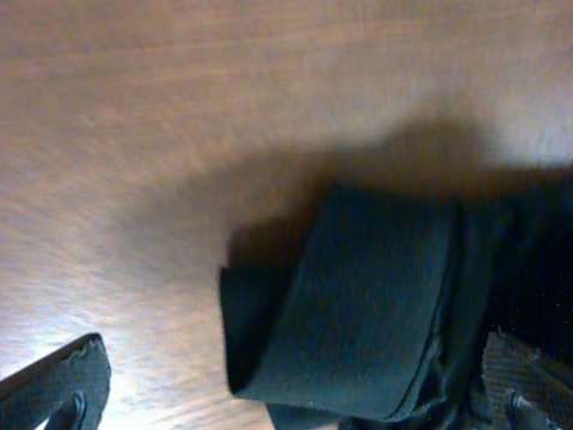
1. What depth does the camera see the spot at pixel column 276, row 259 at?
Its depth is about 7.3in.
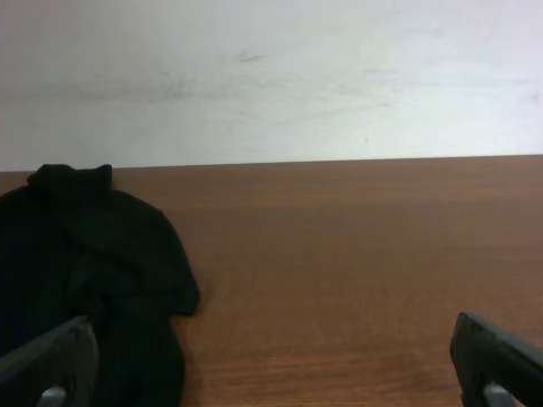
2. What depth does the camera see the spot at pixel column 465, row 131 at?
Its depth is about 23.8in.
